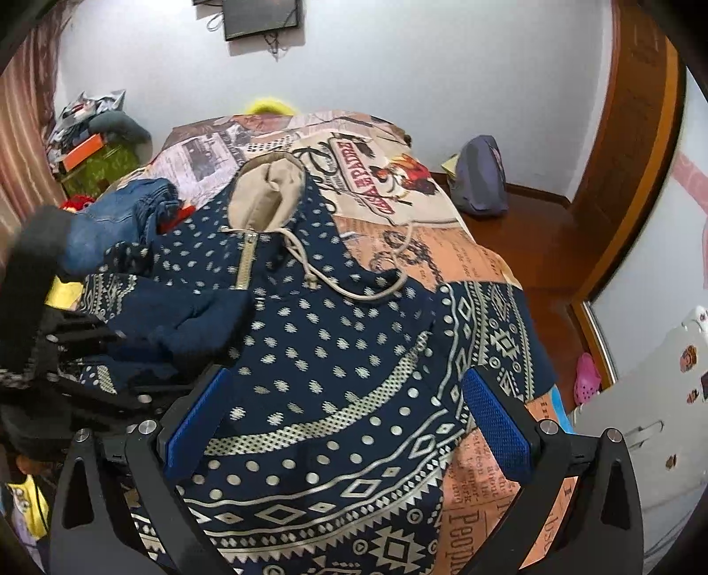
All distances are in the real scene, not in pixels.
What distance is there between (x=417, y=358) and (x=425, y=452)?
8.8 centimetres

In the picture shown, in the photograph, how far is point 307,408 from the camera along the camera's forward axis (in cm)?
20.6

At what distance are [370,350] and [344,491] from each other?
0.137m

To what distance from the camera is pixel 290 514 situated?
0.408 ft

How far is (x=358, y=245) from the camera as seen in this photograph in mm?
370

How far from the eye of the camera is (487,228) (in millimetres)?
1255

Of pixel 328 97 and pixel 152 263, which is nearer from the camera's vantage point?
pixel 152 263

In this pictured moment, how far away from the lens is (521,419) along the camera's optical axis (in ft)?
0.223

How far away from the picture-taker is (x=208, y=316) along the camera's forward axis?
246mm

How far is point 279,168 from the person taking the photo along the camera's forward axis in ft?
1.305

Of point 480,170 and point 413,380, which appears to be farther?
point 480,170

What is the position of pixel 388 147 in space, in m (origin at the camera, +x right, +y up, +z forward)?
(0.107, 0.360, 0.605)

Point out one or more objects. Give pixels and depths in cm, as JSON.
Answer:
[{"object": "navy patterned hoodie", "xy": [354, 336], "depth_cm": 26.9}, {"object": "sleeve", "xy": [186, 319], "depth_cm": 23.9}, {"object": "bed", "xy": [478, 274], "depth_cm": 31.0}, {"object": "drawcord", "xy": [363, 297], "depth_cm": 28.8}]

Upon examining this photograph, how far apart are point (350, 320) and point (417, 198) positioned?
34.7 cm

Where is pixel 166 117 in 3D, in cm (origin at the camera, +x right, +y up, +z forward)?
(-112.4, 109.8, 116.6)

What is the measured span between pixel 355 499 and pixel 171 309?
242 mm

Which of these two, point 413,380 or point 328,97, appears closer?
point 413,380

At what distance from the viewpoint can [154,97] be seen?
103.9 cm
